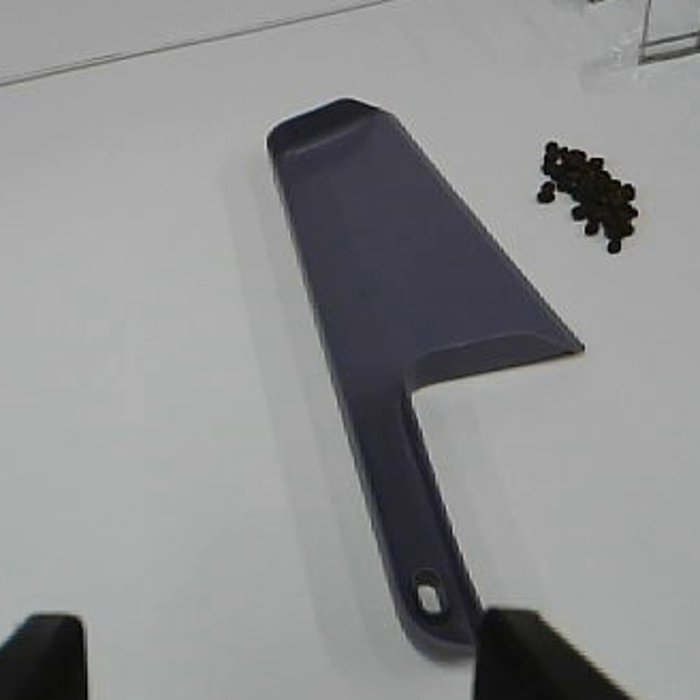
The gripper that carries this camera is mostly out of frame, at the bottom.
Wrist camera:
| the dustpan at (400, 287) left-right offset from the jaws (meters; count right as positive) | 0.069 |
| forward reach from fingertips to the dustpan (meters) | 0.416 |
